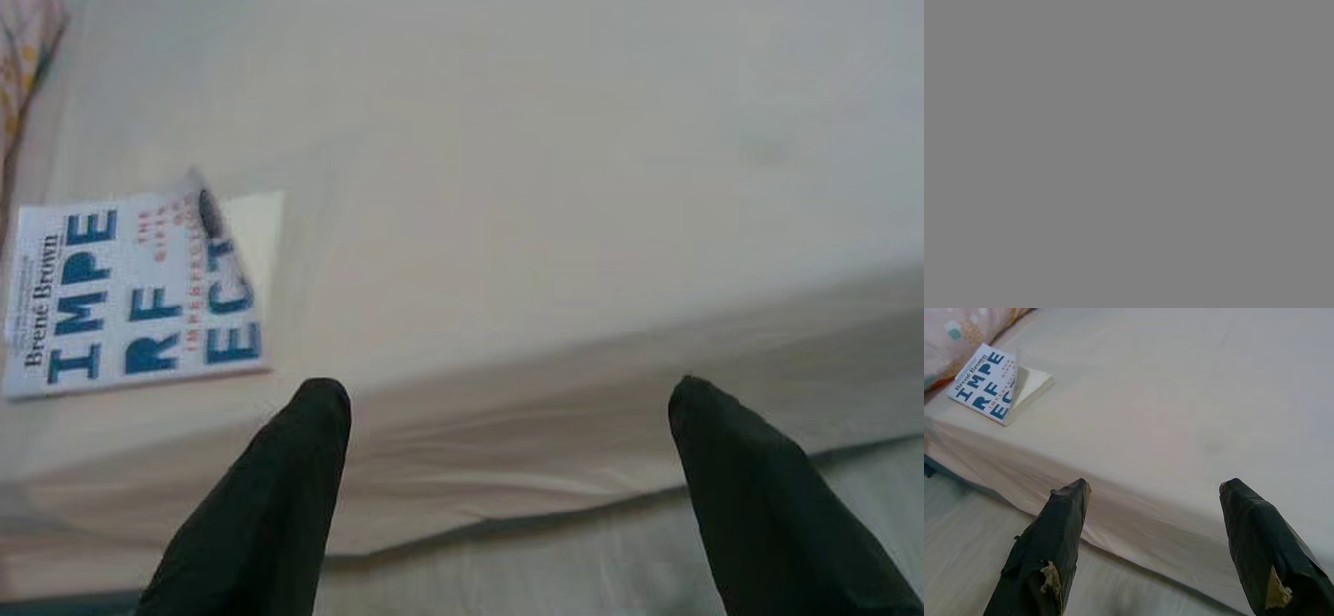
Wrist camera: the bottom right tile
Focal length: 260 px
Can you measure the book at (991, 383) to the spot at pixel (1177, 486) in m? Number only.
0.415
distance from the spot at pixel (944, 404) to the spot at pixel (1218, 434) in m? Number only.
0.527
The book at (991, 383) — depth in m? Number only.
0.511
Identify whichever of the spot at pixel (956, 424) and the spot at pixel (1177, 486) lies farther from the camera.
spot at pixel (956, 424)
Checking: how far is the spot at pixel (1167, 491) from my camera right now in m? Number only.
0.356
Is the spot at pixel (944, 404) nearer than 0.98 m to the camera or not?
yes
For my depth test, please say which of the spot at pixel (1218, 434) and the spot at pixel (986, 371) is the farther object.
spot at pixel (986, 371)
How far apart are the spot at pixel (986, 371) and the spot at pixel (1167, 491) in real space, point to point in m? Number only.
0.447
